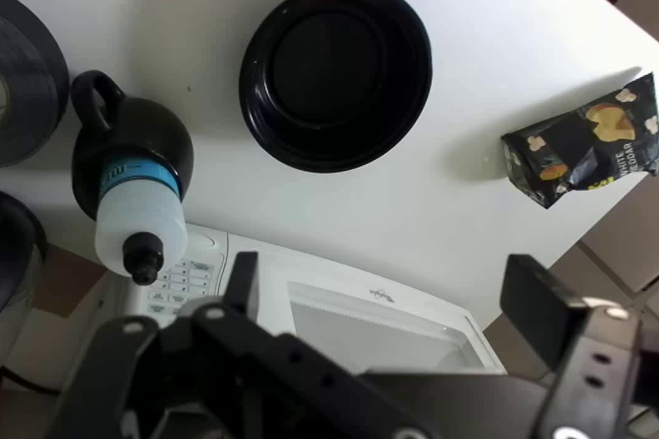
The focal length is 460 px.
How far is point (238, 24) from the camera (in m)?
0.421
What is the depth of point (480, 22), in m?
0.455
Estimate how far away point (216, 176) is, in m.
0.514
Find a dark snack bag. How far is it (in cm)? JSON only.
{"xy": [589, 142], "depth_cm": 50.9}
